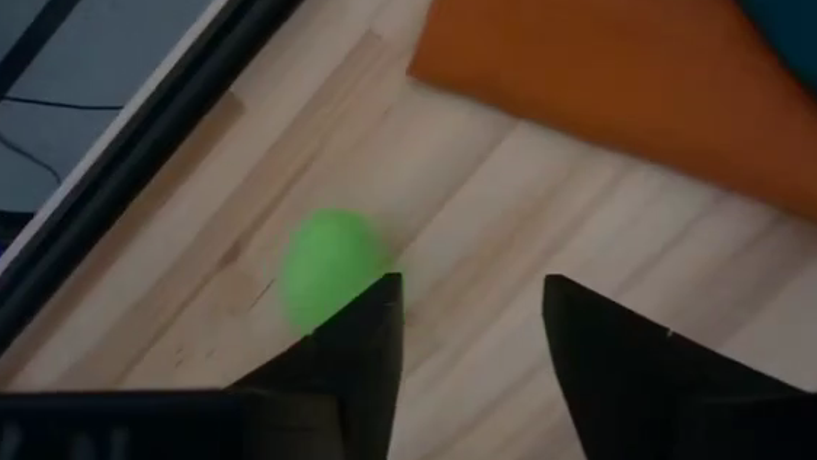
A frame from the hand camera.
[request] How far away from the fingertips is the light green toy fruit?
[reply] 15.0 centimetres
